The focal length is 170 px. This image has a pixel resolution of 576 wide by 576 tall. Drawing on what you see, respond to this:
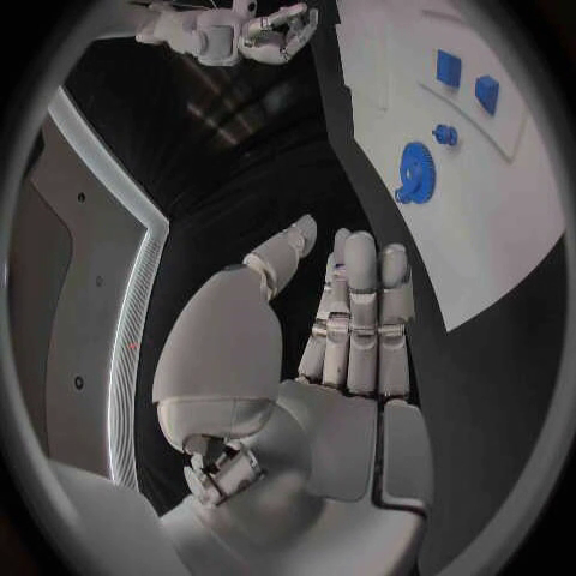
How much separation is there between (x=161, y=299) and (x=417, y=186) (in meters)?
1.768

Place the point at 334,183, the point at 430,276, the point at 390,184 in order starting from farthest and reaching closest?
the point at 334,183 > the point at 390,184 > the point at 430,276

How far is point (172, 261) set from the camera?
53.59 inches

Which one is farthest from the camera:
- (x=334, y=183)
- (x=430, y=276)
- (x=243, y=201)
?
(x=243, y=201)

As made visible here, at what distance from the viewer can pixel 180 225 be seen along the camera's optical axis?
153.0 cm

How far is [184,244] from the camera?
1.354 m

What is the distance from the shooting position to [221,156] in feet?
3.903

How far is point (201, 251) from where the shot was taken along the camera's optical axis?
1.190 m

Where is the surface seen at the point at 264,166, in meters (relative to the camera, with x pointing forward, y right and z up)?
(1.207, -0.215, 0.810)

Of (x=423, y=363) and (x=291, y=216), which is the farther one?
(x=291, y=216)

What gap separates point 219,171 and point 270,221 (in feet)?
2.782

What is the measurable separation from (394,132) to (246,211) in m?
1.087

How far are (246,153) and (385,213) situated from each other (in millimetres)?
1342

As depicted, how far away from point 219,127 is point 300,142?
25.66 inches

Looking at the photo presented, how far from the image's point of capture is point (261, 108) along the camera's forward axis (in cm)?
87.3

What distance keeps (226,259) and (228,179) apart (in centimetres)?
79.1

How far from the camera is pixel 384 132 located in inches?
7.32

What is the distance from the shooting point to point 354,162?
39.8 centimetres

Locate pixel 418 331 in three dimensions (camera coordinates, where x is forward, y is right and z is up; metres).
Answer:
(0.250, 0.243, -0.067)

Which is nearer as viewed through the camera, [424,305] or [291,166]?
[424,305]

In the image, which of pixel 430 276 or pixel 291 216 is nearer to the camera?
pixel 430 276

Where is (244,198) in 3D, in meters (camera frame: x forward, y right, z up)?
(1.172, -0.360, 0.557)

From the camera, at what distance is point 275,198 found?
1036 mm
